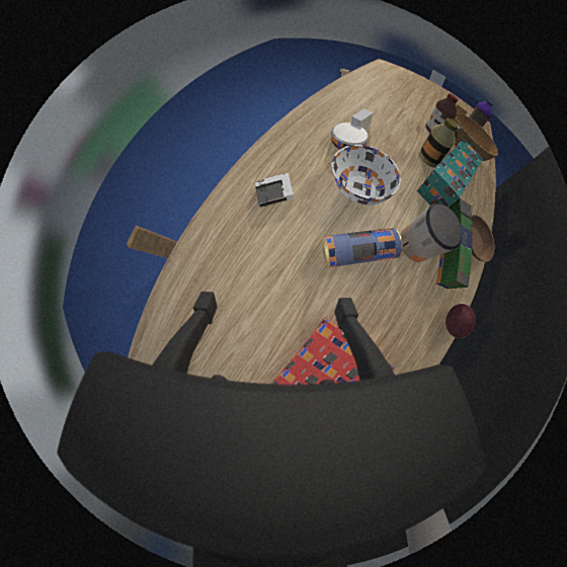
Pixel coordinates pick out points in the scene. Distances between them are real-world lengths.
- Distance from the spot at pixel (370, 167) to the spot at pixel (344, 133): 10.5 cm
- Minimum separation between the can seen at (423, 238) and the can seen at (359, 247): 1.8 cm
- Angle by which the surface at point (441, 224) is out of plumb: 90 deg
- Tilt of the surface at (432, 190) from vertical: 0 deg
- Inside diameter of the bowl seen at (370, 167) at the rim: 12.1 cm
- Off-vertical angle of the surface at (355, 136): 90 deg
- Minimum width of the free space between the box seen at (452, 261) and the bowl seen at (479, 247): 1.3 cm
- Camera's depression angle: 79 deg
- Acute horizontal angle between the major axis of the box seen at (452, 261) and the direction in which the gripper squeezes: 74 deg
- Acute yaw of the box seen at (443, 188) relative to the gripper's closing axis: 43 deg
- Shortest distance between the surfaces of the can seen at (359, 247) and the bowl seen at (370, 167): 4.5 cm
